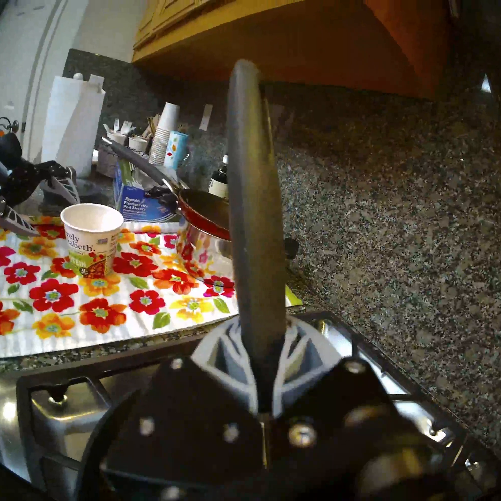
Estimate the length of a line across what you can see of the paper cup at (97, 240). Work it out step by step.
Physical span ~ 7.1 cm
Endpoints: (67, 240), (117, 240)
Span in pixels = 117 - 67 = 50 px
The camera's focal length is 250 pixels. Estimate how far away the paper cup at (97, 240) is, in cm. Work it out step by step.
Depth = focal length * physical span / span in pixels = 250 * 7.1 / 50 = 35.5 cm
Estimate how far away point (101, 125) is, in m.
1.12
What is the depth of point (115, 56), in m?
1.02
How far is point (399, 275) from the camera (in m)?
0.44
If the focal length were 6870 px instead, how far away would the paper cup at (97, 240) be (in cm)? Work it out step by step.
Depth = focal length * physical span / span in pixels = 6870 * 7.1 / 50 = 975.5 cm
